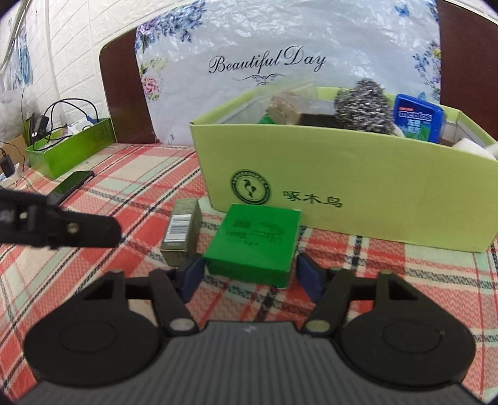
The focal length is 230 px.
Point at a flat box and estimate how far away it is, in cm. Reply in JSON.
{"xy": [255, 243], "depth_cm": 14.4}
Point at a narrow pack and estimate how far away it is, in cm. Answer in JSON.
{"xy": [180, 229], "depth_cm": 17.5}
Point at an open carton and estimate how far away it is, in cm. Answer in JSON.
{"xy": [357, 193], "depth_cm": 15.2}
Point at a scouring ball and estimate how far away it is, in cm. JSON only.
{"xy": [362, 105], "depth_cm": 13.9}
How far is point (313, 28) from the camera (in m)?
0.219
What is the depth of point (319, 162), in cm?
15.0
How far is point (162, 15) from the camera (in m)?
0.277
